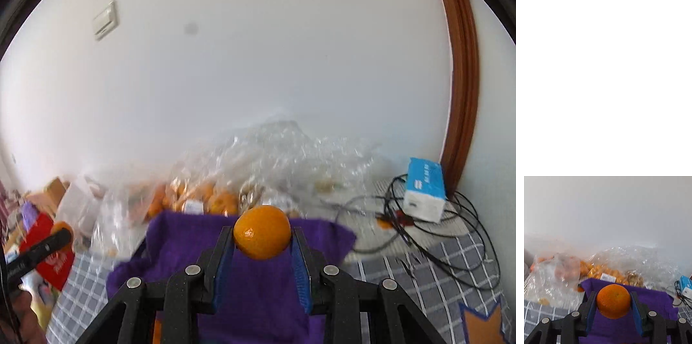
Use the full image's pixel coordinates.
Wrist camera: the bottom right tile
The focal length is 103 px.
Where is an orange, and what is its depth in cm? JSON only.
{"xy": [613, 301], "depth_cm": 9.7}
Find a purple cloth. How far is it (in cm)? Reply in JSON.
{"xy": [655, 299], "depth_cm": 38.4}
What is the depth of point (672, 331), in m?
0.060
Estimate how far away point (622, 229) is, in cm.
39.6
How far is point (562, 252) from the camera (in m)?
0.417
